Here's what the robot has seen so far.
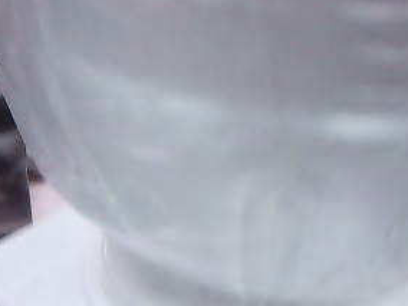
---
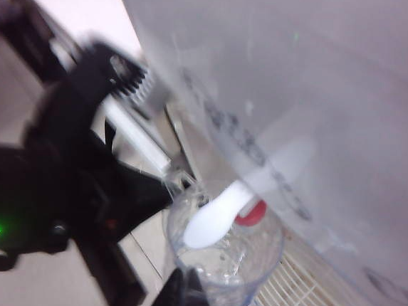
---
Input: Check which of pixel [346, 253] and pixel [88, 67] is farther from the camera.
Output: Pixel [88, 67]
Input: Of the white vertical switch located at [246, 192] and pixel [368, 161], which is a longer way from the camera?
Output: The white vertical switch located at [246, 192]
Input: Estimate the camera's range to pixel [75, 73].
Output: 183mm
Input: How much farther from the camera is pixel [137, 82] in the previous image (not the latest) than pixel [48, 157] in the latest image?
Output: 38mm
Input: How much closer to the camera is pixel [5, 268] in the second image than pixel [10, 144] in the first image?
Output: 572mm
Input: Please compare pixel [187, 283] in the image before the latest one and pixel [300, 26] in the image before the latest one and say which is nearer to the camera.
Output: Pixel [300, 26] in the image before the latest one
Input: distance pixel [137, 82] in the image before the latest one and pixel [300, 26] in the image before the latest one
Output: 61mm
